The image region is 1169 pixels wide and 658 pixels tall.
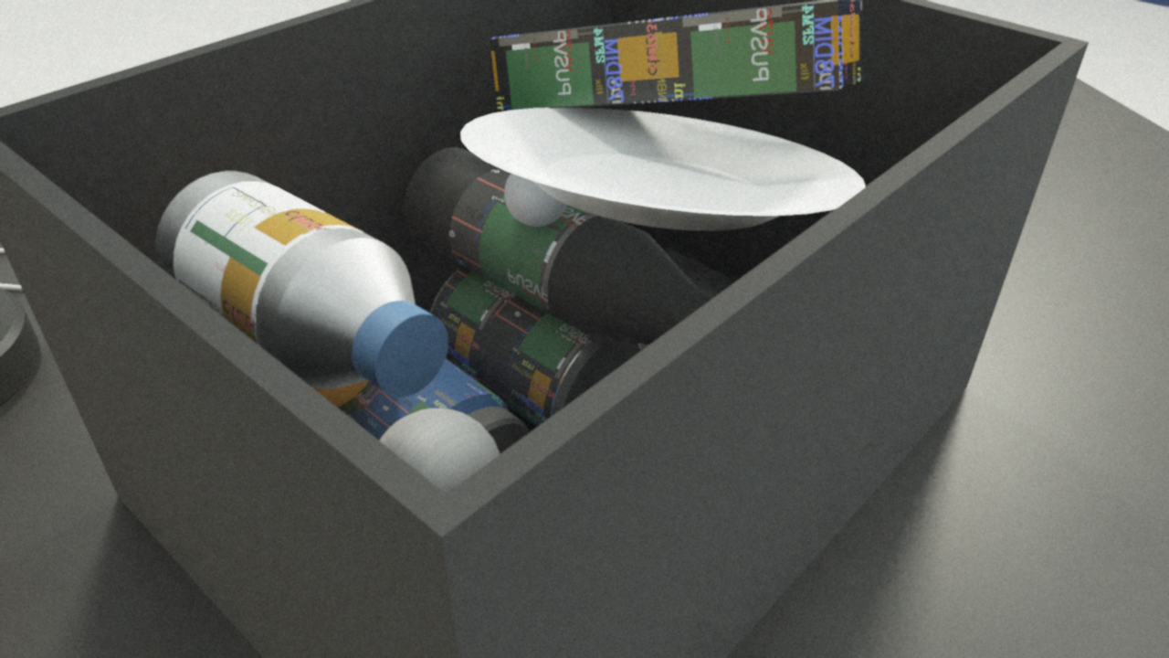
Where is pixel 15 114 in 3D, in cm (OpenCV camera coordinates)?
(-23.0, -8.7, 37.5)

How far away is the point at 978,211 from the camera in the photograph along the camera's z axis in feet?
1.383

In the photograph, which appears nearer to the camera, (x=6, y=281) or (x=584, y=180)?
(x=584, y=180)

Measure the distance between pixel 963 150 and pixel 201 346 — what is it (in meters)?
0.289

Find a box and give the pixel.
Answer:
(683, 58)

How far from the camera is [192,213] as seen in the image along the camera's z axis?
344mm

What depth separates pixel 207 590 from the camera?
0.446 meters

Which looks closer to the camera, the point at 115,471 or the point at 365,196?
the point at 115,471

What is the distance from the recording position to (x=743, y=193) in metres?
0.434

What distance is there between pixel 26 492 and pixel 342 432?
371 mm

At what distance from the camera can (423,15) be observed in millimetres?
505

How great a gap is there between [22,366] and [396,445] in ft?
1.068

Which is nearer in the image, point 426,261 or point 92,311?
point 92,311

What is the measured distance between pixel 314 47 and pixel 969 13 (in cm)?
33.0

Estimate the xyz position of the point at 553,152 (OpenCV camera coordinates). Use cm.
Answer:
(-1.5, -8.7, 45.5)

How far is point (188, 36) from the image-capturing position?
278.4 centimetres

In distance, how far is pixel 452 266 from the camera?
2.005 feet

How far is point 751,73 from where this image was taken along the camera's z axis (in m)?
0.432
